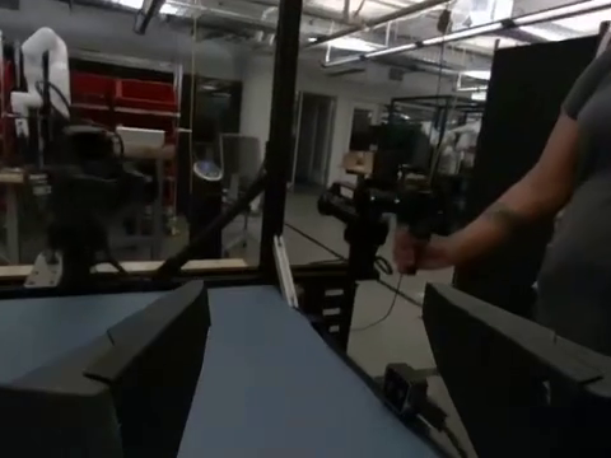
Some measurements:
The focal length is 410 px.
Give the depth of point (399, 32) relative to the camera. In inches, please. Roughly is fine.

I'd estimate 191 in.

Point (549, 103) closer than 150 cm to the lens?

No

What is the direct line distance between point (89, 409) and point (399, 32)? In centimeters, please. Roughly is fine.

544 cm

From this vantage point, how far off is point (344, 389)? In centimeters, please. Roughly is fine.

Close to 54 cm.

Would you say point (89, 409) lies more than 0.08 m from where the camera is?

No

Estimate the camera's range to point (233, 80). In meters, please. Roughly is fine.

Depth: 4.95 m.

